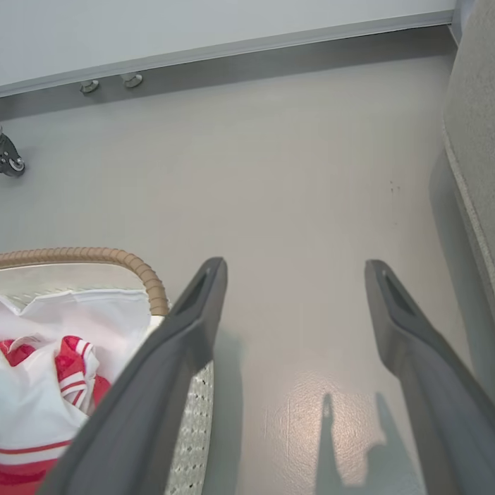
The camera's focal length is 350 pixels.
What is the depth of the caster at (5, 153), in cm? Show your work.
Physical size ≈ 6.4 cm
Edge pixels: (4, 174), (6, 135)
Apparent size = √((6 − 4)² + (174 − 135)²) = 39 px
Depth = focal length × physical size ÷ apparent size = 350 × 6.4 ÷ 39 = 57.4 cm
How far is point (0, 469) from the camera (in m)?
0.268
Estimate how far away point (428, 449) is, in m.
0.066
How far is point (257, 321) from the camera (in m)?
0.381
